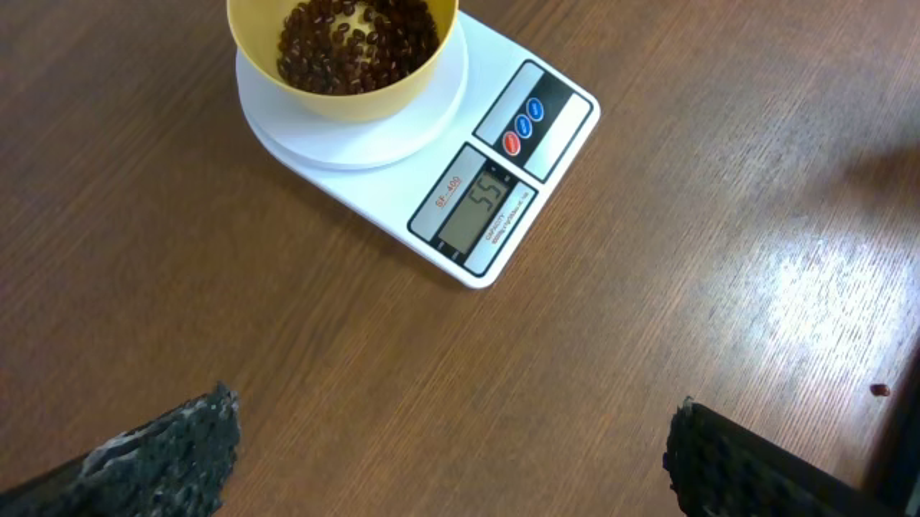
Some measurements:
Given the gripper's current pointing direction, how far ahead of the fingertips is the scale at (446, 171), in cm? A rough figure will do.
21 centimetres

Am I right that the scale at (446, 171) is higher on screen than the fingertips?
yes

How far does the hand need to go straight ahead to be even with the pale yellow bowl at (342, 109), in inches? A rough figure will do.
7 inches

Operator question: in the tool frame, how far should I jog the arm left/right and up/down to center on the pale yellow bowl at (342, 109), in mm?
59 millimetres left, 37 millimetres up

